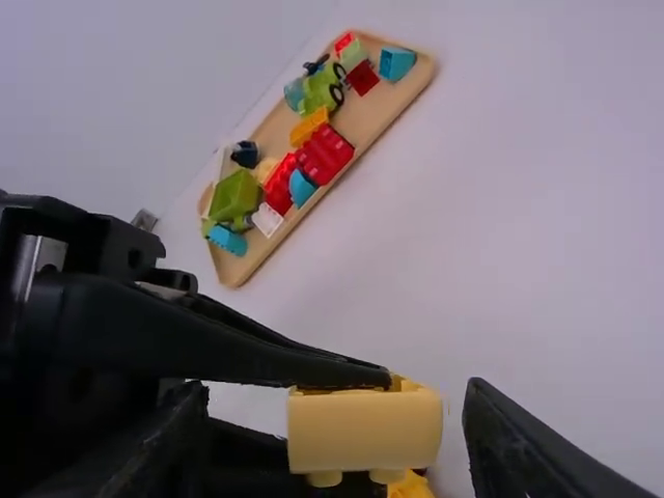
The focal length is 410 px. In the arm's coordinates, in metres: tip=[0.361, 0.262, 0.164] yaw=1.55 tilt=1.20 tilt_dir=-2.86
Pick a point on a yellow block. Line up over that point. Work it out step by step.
Yellow block: pixel (363, 430)
Where the gripper would land: (336, 402)
Offset right in the image ~ 0.007 m
Offset up in the image ~ -0.007 m
Image right, in the arm's axes = (cos(yaw), sin(yaw)) = (cos(1.55), sin(1.55)) = (0.021, 1.000)
Image up, in the arm's axes = (-sin(yaw), cos(yaw)) = (-1.000, 0.021)
Move = offset right * image right + offset up * image up = 0.007 * (0.021, 1.000) + (-0.007) * (-1.000, 0.021) = (0.007, 0.007) m
New position = tip + move = (0.361, 0.262) + (0.007, 0.007) = (0.368, 0.269) m
Distance to move = sqrt(0.007**2 + 0.007**2) = 0.010 m
Already lined up (within 0.02 m)? 0.010 < 0.02, so yes
